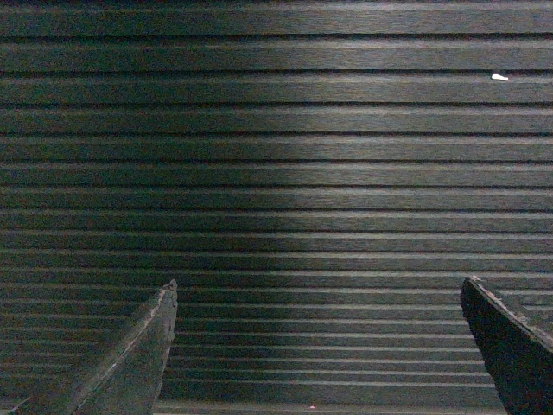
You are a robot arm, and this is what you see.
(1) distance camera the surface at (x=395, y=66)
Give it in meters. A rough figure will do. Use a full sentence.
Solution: The camera is separated from the surface at (x=395, y=66) by 0.24 m.
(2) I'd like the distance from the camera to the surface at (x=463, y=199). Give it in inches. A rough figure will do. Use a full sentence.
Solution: The depth of the surface at (x=463, y=199) is 11 in.
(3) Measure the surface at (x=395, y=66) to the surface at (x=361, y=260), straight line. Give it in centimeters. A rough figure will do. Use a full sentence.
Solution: Measured point to point, the surface at (x=395, y=66) and the surface at (x=361, y=260) are 17 cm apart.
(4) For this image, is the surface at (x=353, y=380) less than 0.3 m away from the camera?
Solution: No.
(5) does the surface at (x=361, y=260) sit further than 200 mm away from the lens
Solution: Yes.
